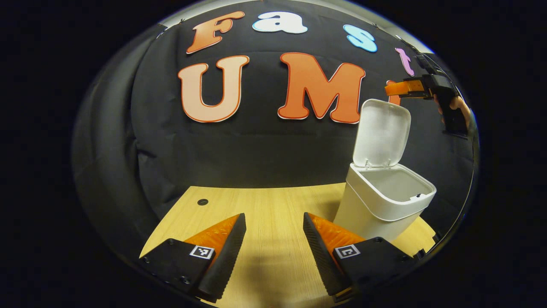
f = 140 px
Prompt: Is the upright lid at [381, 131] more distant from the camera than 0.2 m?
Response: yes

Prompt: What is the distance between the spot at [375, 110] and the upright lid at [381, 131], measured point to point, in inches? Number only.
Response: 2.8

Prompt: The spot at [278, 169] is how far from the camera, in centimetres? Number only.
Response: 62.0

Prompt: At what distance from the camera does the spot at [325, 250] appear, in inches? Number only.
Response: 2.7

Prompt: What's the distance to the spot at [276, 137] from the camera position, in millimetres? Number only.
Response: 536

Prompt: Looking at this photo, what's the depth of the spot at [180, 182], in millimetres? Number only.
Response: 592

